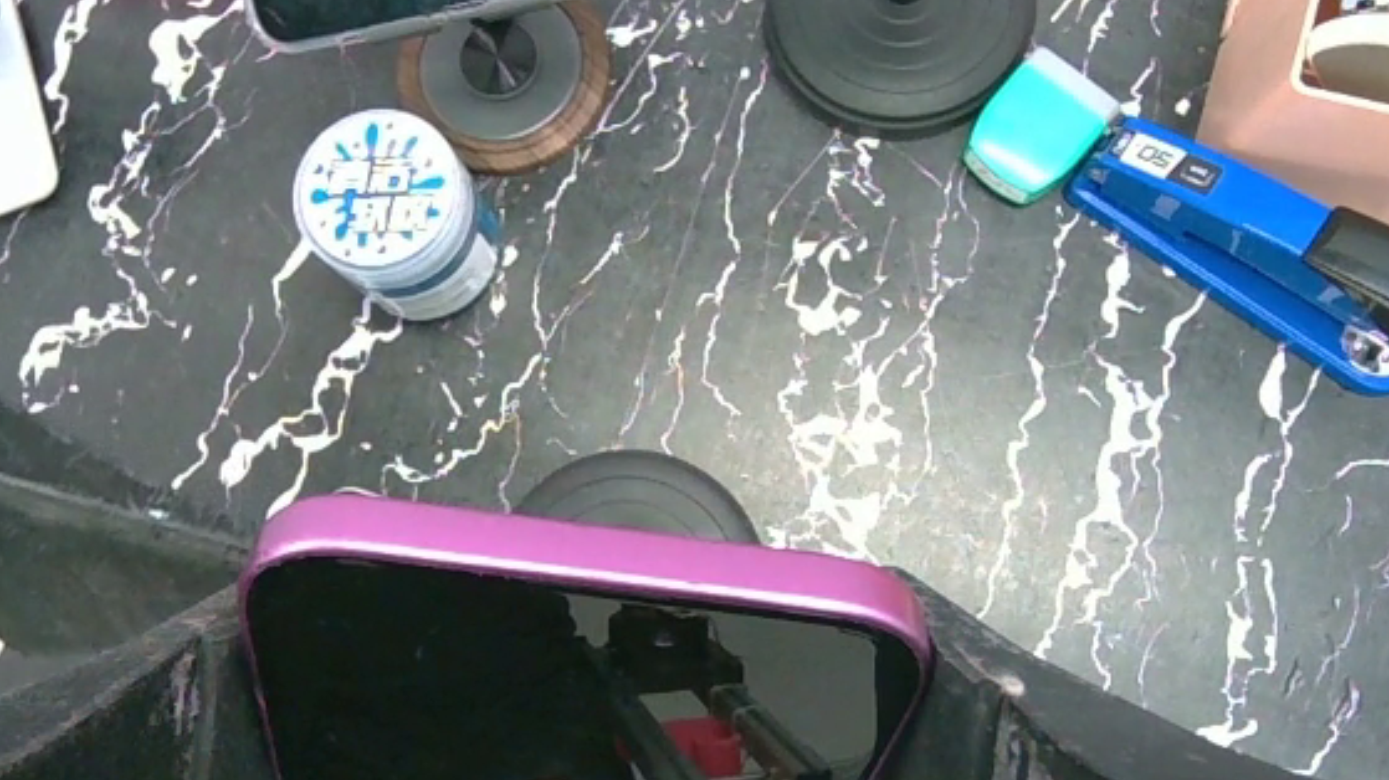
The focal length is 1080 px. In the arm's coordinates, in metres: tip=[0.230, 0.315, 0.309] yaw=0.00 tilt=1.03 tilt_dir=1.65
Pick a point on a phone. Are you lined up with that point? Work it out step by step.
Phone: pixel (577, 776)
Going straight down, the gripper lands at: (581, 590)
Gap right in the picture ≈ 0.003 m
Gap up in the picture ≈ -0.022 m
Picture right, in the arm's axes = (cos(yaw), sin(yaw)) = (cos(0.00), sin(0.00)) = (1.000, 0.000)
Picture up, in the arm's axes = (-sin(yaw), cos(yaw)) = (0.000, 1.000)
Move = gap right × picture right + gap up × picture up = 0.003 × (1.000, 0.000) + (-0.022) × (0.000, 1.000) = (0.003, -0.022) m
Goal = tip + move = (0.230, 0.315) + (0.003, -0.022) = (0.233, 0.293) m
Length of the move = √(0.003² + (-0.022)²) = 0.022 m
Lined up (within 0.02 m)? 0.022 ≥ 0.02, so no
